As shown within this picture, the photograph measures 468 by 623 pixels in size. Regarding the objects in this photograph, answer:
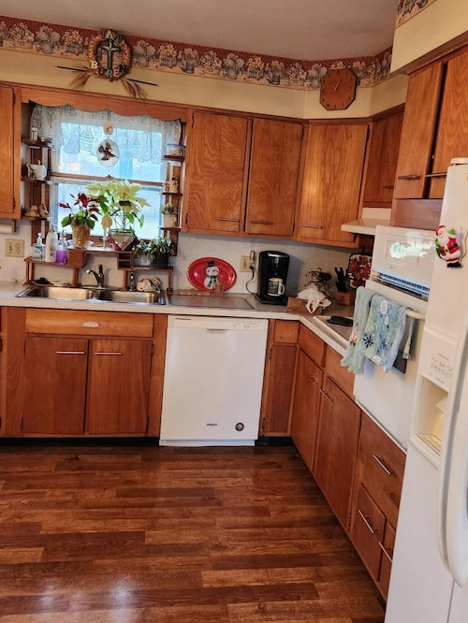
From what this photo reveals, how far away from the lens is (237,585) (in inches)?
79.3

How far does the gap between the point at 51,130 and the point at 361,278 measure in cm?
221

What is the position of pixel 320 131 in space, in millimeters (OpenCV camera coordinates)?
(564, -1175, 3095)

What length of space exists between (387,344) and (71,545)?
62.9 inches

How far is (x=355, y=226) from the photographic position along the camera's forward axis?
8.54ft

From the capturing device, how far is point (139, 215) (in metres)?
3.26

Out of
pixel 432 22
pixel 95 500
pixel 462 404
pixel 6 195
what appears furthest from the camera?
pixel 6 195

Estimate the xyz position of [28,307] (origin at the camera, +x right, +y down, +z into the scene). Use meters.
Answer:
(-1.17, -0.03, 2.77)

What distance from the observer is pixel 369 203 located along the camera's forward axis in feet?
9.60

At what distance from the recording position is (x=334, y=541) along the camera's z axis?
232cm

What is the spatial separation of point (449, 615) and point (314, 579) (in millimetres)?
930

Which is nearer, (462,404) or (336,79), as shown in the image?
(462,404)

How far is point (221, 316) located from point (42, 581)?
1.56 metres

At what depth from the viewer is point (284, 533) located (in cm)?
235

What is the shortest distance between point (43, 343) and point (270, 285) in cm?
147

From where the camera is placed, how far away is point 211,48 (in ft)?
9.82

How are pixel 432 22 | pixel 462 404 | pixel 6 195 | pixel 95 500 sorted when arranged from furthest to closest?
pixel 6 195 > pixel 95 500 > pixel 432 22 > pixel 462 404

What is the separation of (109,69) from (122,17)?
332mm

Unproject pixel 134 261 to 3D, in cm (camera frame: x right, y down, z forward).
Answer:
(-68, -34, 330)

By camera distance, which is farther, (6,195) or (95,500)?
(6,195)

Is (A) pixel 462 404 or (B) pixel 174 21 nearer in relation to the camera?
(A) pixel 462 404

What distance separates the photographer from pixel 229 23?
259cm

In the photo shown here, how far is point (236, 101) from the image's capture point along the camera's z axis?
121 inches
